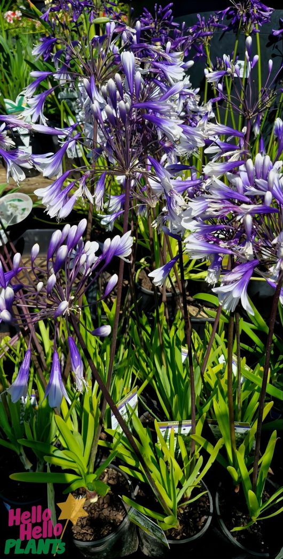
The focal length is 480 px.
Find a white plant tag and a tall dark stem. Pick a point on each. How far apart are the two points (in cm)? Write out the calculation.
White plant tag: pixel (238, 431), depth ≈ 94.6 cm
Tall dark stem: pixel (114, 334), depth ≈ 83.3 cm
Offset across the image ≈ 31.5 cm
Depth offset = 94.6 − 83.3 = 11.3 cm
Distance = √(offset across the image² + depth offset²) = √(31.5² + 11.3²) = 33.5 cm
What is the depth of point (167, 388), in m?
1.088
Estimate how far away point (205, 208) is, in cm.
72.0
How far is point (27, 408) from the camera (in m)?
1.026
